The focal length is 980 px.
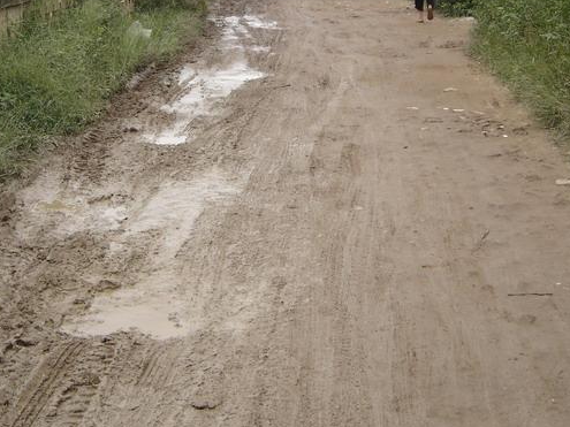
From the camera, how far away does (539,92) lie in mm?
10074

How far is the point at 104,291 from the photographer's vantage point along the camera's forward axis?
223 inches

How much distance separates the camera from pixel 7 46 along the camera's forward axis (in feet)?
32.7

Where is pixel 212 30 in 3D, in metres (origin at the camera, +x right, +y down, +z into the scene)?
(-1.27, -3.21, 17.11)

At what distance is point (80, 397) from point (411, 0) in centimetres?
1968

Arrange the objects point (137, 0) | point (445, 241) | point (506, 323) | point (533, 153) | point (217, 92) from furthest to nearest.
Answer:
point (137, 0) → point (217, 92) → point (533, 153) → point (445, 241) → point (506, 323)

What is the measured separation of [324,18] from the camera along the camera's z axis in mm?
19111

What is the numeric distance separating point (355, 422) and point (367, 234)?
249 centimetres

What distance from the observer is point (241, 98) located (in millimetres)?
11070

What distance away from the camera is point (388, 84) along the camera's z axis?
1191 cm

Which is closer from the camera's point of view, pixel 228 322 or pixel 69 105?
pixel 228 322

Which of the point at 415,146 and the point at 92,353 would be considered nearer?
the point at 92,353

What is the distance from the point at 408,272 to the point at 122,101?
554 cm

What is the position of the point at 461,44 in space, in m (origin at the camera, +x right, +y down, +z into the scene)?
(2.75, -2.64, 15.20)

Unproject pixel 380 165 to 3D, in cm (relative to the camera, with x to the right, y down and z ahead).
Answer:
(81, -41, 826)

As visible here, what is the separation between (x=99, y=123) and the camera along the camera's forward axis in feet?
31.4

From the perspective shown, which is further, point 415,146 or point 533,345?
point 415,146

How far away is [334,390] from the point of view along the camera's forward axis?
176 inches

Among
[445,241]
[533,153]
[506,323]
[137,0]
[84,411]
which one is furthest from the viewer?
[137,0]

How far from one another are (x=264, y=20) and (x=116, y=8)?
533cm

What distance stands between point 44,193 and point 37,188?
0.15 metres

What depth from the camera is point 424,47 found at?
14.9 metres

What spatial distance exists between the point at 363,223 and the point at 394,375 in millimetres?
2254
